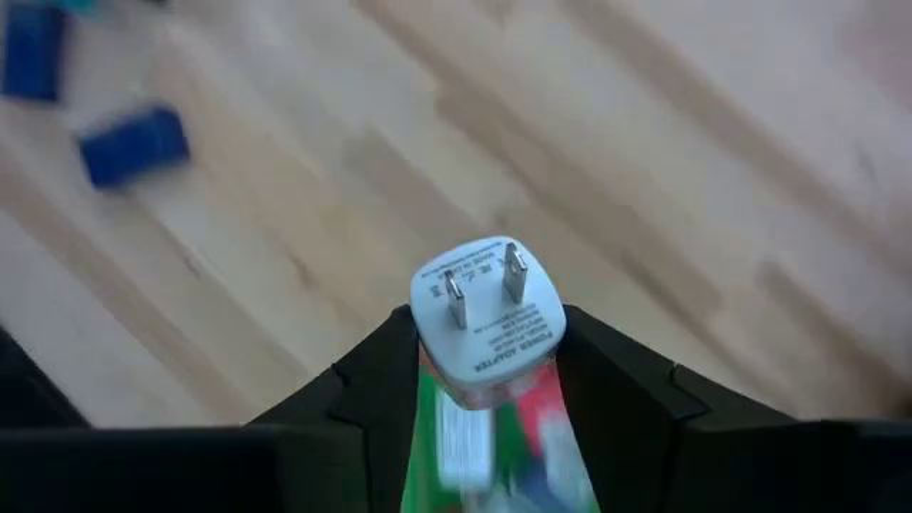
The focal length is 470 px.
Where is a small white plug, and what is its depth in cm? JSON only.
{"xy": [489, 315], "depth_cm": 9.7}
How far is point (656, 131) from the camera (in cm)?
23.5
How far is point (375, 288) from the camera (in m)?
0.269
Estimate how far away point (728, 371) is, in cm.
23.7
